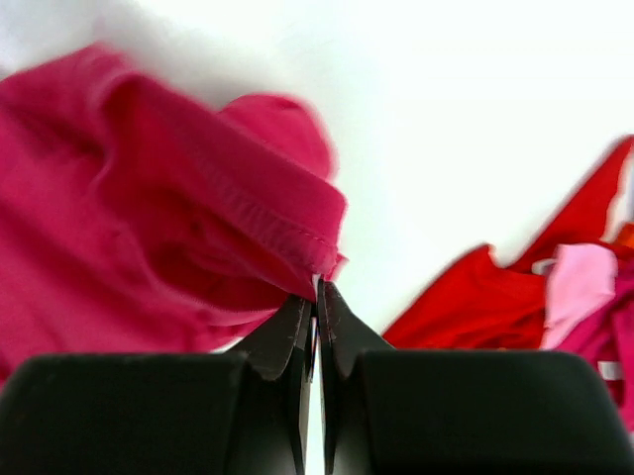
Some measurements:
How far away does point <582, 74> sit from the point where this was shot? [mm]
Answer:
353 millimeters.
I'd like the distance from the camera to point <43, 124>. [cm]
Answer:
19.2 centimeters.
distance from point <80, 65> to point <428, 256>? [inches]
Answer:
12.3 inches.
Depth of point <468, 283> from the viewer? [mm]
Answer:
399 millimeters.
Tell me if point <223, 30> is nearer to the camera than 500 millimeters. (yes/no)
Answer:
Yes.
